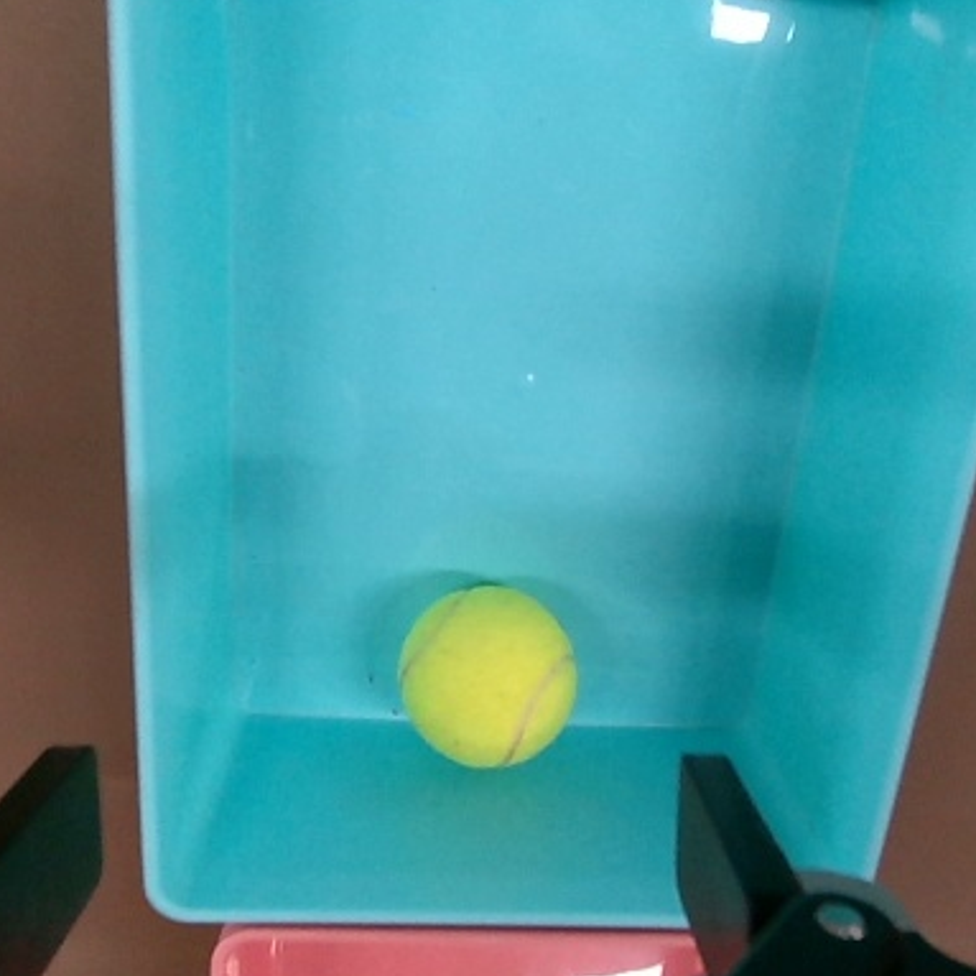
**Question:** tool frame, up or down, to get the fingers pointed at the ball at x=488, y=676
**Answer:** down

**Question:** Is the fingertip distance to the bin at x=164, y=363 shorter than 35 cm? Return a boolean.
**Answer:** true

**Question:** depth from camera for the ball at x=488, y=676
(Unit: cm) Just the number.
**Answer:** 34

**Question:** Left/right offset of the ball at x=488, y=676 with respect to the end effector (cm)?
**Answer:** right 2

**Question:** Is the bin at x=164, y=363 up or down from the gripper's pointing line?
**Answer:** up

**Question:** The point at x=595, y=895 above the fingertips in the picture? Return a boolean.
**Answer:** false

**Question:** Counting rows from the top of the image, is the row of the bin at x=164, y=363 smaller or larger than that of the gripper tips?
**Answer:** smaller

